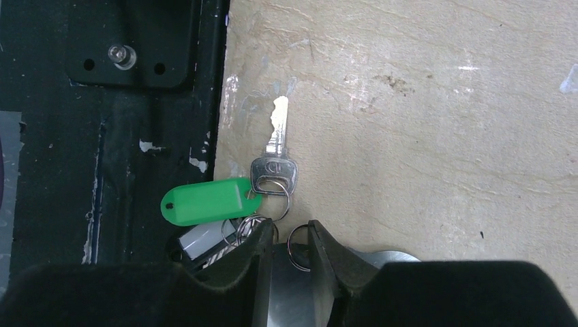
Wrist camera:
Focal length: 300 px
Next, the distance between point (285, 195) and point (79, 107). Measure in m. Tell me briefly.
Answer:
Somewhere around 0.126 m.
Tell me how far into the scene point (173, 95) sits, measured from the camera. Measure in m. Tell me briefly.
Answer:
Approximately 0.161 m.
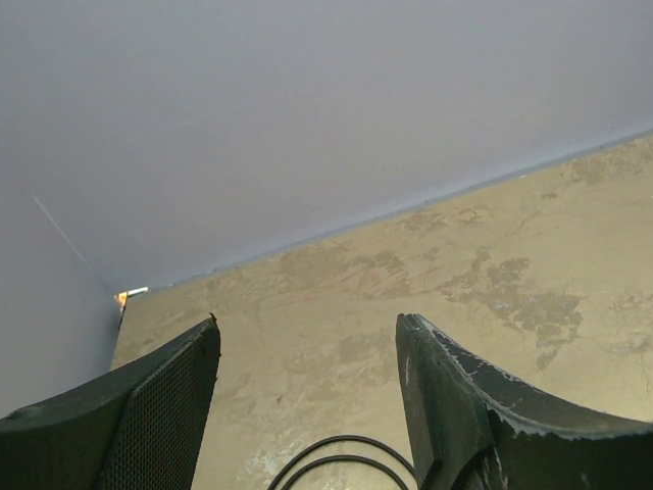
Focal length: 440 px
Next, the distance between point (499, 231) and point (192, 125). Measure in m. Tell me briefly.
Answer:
Somewhere around 0.471 m.
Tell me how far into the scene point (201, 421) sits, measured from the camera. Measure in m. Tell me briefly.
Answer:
Approximately 0.118 m.
